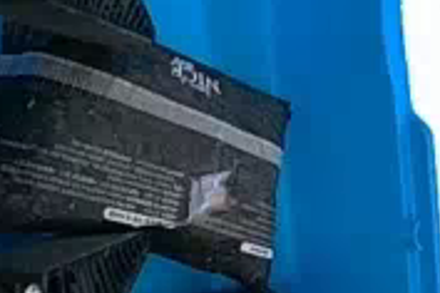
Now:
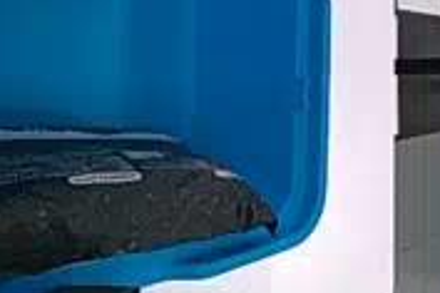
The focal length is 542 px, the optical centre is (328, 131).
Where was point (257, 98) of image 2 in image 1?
[364, 241]
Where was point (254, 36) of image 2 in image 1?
[355, 176]
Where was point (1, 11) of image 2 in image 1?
hidden
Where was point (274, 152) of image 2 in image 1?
out of view
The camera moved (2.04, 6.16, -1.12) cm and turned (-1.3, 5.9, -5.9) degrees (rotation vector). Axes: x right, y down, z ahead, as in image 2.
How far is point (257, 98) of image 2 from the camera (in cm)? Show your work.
Same point in image 1: (364, 241)
Lens distortion: small
Without the rotation = (364, 241) rotated by (1.3, -5.9, 5.9) degrees = (297, 228)
Disparity in y = 228 - 98 = 130 px
Pixels from centre = 228 - 131 = 97 px
Depth = (focal length * move down - pixels from centre * move ahead) / disparity = (542 * 6.16 - 97 * (-1.12)) / 130 = (3338.72 - (-108.64)) / 130 = 3447.36 / 130 = 26.5 cm
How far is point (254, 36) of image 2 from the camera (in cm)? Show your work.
Same point in image 1: (355, 176)
Lens distortion: small
Without the rotation = (355, 176) rotated by (1.3, -5.9, 5.9) degrees = (295, 163)
Disparity in y = 163 - 36 = 127 px
Pixels from centre = 163 - 131 = 32 px
Depth = (focal length * move down - pixels from centre * move ahead) / disparity = (542 * 6.16 - 32 * (-1.12)) / 127 = (3338.72 - (-35.84)) / 127 = 3374.56 / 127 = 26.6 cm
